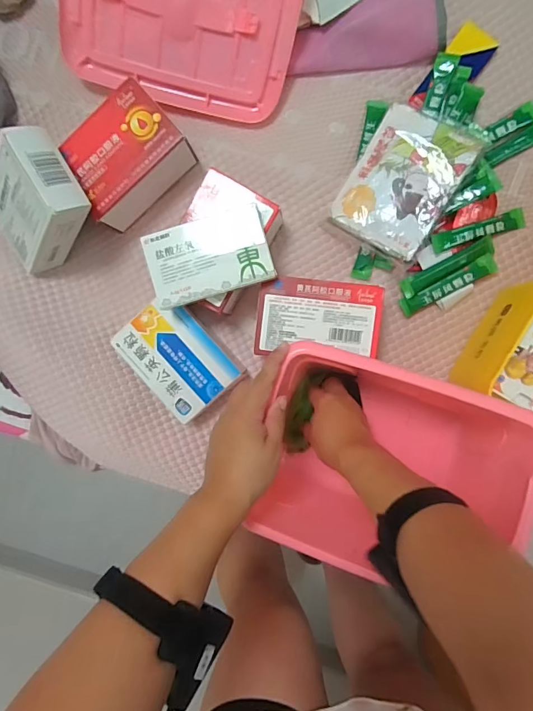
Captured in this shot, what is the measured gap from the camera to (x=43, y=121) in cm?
54.7

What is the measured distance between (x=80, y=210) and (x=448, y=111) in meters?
0.429

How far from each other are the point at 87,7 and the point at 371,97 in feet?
1.141

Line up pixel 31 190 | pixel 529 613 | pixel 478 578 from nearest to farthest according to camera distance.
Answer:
pixel 529 613 < pixel 478 578 < pixel 31 190

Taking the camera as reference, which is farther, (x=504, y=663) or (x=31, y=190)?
(x=31, y=190)

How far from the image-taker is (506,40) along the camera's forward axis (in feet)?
1.648

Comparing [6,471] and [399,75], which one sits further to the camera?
[6,471]

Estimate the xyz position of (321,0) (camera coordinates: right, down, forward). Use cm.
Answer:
(6.4, -40.9, 48.9)

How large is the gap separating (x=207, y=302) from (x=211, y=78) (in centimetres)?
28.0

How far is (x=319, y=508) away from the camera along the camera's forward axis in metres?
0.546

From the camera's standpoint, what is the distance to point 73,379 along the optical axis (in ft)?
1.729

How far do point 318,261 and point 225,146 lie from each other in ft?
0.616

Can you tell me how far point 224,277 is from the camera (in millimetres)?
452

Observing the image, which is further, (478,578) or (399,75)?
(399,75)

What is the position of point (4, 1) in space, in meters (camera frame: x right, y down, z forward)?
(-0.321, -0.435, 0.520)

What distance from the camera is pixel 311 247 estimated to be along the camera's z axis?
53.7 cm

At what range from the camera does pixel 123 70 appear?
0.518 m

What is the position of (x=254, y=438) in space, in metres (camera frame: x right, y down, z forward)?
(-0.010, 0.072, 0.364)

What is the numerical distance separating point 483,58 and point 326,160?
211 millimetres

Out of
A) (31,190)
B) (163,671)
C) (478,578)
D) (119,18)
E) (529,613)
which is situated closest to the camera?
(529,613)

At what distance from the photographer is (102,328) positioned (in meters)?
0.557

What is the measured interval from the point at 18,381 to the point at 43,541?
85.2cm

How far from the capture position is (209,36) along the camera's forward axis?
496 millimetres
